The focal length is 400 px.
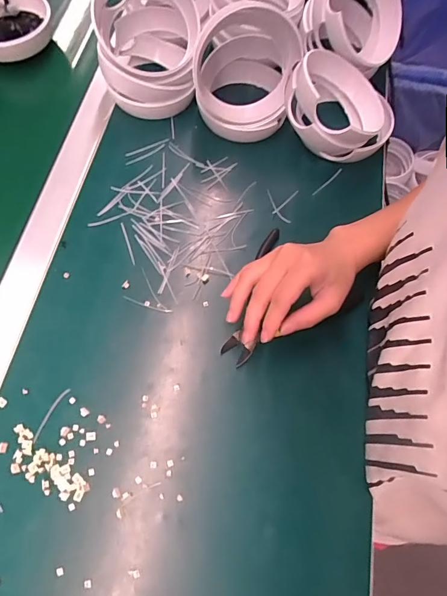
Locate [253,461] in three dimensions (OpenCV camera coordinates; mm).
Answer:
(27, 144, 350)

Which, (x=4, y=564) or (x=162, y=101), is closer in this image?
(x=4, y=564)

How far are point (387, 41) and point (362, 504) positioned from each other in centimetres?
53.8

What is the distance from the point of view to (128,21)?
0.499m

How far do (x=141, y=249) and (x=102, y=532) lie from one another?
0.265m

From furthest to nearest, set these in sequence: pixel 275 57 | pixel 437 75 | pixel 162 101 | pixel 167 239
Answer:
pixel 437 75
pixel 275 57
pixel 162 101
pixel 167 239

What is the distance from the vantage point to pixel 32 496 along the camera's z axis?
1.086ft

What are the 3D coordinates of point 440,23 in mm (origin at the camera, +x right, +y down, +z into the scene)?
(631, -797, 1153)

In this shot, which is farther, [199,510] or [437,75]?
[437,75]

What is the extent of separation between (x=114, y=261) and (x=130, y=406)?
0.151 meters

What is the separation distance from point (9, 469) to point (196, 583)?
7.14 inches

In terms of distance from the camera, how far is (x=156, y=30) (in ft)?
1.705

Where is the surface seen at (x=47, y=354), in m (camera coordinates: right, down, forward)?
(-0.167, 0.054, 0.378)

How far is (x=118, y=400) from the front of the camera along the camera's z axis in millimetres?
365

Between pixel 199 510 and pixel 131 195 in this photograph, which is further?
pixel 131 195

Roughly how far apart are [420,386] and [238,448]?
16.9cm

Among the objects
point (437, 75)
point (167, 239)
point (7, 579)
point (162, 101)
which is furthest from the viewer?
point (437, 75)

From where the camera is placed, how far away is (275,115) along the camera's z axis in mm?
475

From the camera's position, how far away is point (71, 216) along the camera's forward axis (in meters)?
0.439

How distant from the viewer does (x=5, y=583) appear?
0.308m

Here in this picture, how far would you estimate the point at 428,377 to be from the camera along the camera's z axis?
0.252 metres

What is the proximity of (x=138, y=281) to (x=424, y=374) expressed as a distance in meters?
0.275

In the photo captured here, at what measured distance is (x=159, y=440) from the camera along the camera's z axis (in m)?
0.352
